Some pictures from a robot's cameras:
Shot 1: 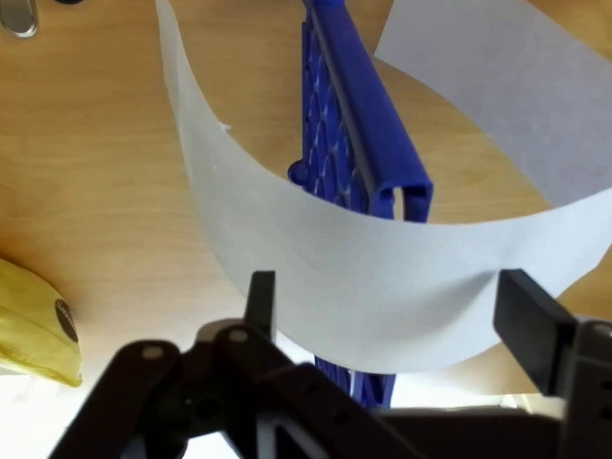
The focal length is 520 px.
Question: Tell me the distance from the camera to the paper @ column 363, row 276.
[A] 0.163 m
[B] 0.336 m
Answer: A

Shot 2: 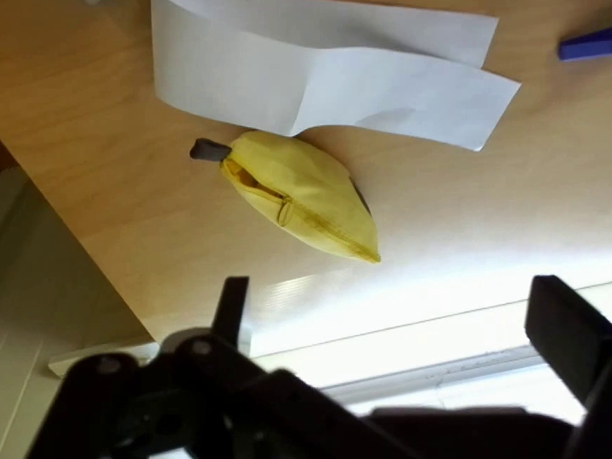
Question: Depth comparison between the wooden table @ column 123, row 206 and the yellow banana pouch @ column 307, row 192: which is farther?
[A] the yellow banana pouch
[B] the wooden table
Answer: B

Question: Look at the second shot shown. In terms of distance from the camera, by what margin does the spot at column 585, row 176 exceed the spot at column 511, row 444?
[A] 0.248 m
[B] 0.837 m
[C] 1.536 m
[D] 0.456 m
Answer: D

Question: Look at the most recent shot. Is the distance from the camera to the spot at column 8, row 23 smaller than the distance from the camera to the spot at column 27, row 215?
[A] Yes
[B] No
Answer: A

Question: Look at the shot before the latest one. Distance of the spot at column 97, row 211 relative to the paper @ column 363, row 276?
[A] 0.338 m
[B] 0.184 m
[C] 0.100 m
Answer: A

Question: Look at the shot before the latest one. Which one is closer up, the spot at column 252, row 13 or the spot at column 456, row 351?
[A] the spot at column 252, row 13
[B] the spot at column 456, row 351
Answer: B

